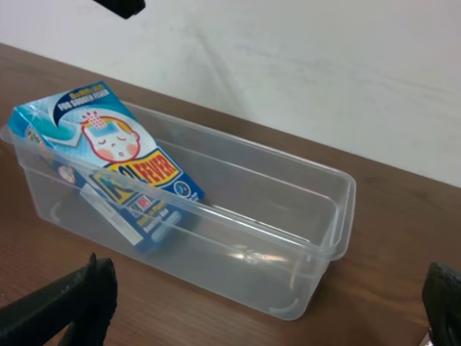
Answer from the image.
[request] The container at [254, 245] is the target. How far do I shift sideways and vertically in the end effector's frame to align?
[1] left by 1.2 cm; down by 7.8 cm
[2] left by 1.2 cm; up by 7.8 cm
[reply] 1
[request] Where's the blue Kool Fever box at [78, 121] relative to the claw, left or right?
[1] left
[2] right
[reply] 1
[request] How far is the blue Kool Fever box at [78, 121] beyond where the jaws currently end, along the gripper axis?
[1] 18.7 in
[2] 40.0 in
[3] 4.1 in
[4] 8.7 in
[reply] 4
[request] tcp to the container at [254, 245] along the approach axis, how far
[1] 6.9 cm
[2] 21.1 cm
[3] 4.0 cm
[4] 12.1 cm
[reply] 4
